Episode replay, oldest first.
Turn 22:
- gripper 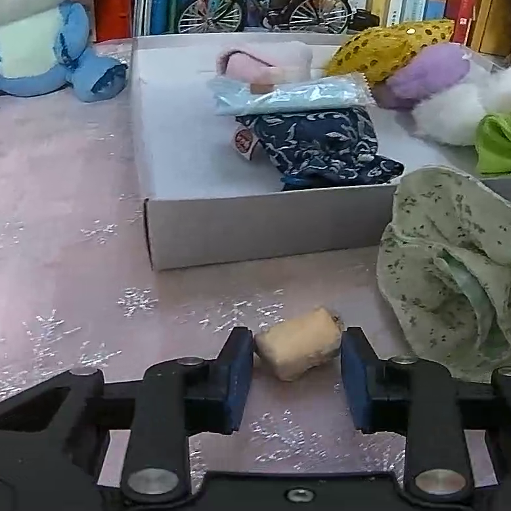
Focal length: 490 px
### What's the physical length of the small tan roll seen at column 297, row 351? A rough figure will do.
~3 cm.

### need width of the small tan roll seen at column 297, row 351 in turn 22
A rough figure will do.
~2 cm.

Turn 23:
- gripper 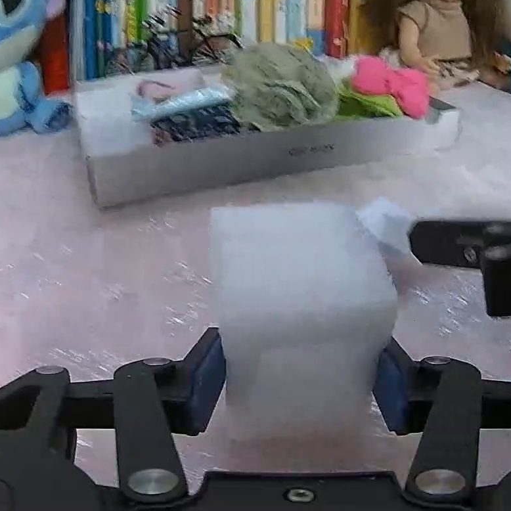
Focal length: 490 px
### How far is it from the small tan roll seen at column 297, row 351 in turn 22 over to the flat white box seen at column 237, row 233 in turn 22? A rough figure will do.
~6 cm.

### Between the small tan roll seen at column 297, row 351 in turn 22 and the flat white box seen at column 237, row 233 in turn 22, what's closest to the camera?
The small tan roll.

